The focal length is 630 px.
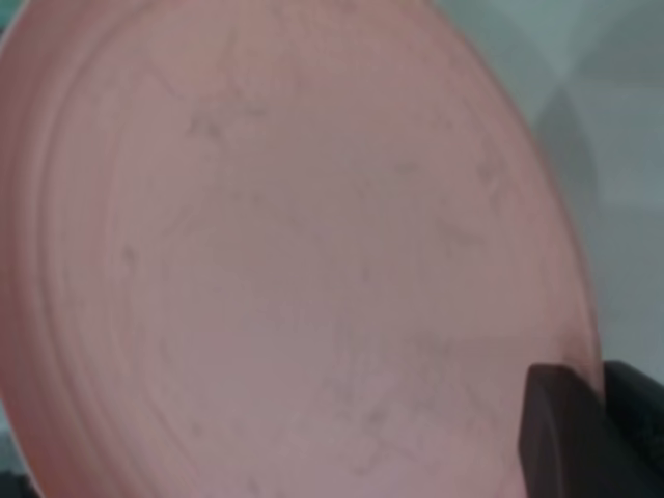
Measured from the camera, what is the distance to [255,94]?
17.5cm

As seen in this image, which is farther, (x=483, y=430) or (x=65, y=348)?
(x=65, y=348)

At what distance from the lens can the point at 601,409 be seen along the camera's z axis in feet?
0.35

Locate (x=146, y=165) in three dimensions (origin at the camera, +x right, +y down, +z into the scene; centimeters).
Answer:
(-5.7, -2.8, 20.0)

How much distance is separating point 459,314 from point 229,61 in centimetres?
9.4

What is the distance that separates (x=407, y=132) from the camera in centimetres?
15.5

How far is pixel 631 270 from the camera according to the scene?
0.611 ft

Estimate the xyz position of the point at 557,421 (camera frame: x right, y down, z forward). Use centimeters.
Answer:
(3.7, 2.7, 10.1)

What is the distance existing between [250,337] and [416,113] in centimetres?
8.4

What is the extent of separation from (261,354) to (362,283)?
1.69 inches

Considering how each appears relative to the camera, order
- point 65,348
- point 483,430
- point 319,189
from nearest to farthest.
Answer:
point 483,430, point 319,189, point 65,348

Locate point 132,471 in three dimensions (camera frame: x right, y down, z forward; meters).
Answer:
(-0.069, 0.077, 0.227)

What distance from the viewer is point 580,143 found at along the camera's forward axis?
19.6 cm

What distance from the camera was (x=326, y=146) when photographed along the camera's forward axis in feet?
0.55

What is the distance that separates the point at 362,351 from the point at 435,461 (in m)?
0.03

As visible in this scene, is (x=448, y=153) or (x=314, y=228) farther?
(x=314, y=228)

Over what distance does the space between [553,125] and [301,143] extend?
0.280ft

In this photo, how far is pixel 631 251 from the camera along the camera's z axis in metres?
0.19

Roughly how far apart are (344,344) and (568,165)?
0.09 metres

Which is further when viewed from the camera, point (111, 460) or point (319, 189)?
point (111, 460)

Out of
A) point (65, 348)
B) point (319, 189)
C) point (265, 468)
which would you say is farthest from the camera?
point (65, 348)

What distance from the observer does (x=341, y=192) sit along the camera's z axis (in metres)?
0.17

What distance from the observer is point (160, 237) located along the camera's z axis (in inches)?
8.05
